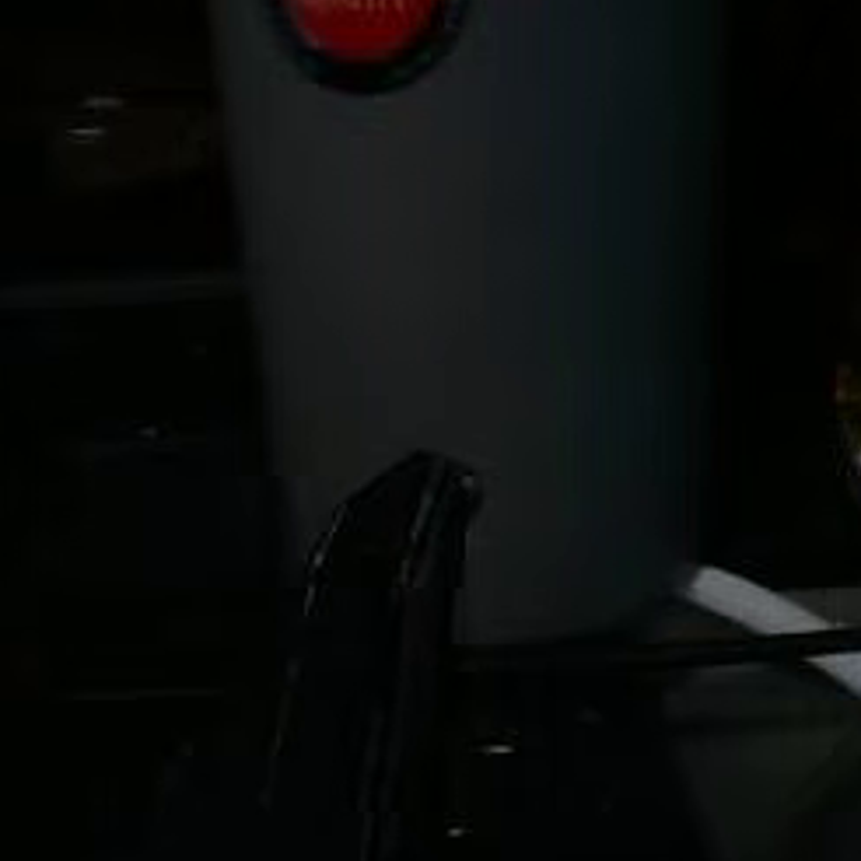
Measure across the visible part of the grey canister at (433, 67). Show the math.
Physical span ≈ 10.7 cm
Endpoints: (223, 73), (716, 59)
Span in the image = √((716 − 223)² + (73 − 59)²) = 493 px
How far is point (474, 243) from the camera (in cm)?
30.1
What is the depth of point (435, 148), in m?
0.29
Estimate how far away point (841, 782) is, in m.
0.35
